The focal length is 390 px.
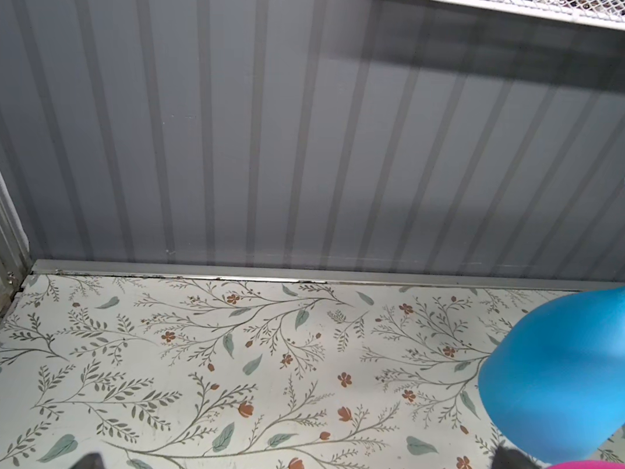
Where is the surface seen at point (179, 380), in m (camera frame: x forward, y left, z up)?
(0.412, 0.144, -0.148)

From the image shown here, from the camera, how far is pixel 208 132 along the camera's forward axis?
1.504 feet

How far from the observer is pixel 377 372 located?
45.9 cm

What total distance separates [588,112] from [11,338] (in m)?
0.715

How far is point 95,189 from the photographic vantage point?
0.487 m

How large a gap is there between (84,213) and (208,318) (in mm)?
213

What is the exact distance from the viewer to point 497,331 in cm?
53.5

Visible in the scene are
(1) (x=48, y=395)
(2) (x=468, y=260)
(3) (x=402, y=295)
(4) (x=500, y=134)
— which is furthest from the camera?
(2) (x=468, y=260)

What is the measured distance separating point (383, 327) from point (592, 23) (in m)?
0.353

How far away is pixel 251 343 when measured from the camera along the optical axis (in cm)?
46.1

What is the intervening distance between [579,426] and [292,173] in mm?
371

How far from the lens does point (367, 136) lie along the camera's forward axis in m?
0.481

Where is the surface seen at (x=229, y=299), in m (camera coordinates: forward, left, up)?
(0.506, 0.110, -0.080)

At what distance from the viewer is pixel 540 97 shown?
0.473 m

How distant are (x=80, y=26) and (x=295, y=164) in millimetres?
258

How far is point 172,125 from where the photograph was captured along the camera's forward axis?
17.67 inches

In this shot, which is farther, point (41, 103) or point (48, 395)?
point (41, 103)

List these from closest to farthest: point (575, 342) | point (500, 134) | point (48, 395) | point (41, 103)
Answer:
point (575, 342) → point (48, 395) → point (41, 103) → point (500, 134)

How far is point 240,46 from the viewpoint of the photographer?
407 mm

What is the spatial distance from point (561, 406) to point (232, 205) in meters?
0.405

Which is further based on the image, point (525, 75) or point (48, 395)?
point (525, 75)

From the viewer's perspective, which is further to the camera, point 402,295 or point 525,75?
point 402,295

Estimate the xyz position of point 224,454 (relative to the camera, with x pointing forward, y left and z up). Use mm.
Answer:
(365, 85, -197)
